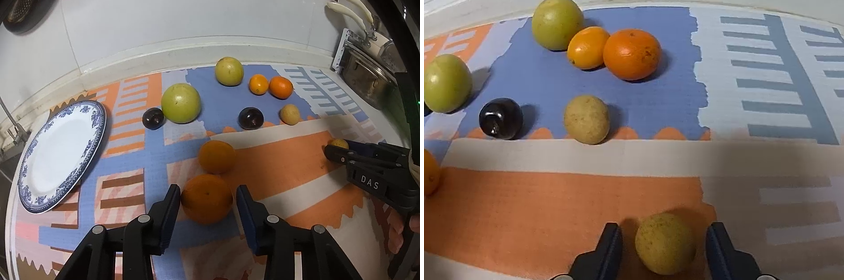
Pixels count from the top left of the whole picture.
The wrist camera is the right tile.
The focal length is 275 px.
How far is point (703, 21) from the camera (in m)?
0.249
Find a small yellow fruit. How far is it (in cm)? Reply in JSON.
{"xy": [664, 243], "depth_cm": 10.4}
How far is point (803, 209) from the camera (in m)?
0.136
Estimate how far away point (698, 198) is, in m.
0.141
